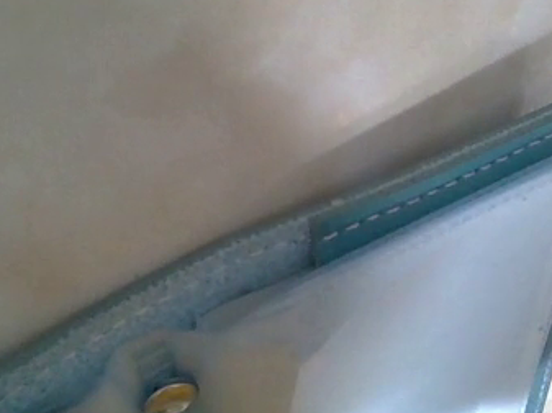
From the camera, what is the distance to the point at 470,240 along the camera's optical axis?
87mm

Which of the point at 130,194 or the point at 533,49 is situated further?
the point at 533,49

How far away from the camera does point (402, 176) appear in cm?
8.0

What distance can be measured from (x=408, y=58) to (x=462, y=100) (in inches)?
0.57

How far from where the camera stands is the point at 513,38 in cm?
9.1

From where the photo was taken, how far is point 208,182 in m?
0.070

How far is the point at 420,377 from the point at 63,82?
7.2 cm

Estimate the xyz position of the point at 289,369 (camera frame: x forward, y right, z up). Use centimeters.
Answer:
(8.3, 0.2, -2.1)

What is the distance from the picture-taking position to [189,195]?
0.070 meters

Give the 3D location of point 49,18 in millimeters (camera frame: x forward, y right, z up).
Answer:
(53, -18, 15)

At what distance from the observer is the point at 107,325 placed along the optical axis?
67mm

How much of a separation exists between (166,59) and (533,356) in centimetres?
9.7

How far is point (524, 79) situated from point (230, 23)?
54 millimetres

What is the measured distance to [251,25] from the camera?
0.065 meters

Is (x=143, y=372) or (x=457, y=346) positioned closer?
(x=143, y=372)

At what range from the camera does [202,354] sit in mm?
75

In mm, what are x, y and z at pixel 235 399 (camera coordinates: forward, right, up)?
(81, -5, -24)

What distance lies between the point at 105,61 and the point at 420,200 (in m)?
0.042

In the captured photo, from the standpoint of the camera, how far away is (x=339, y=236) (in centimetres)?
7.8
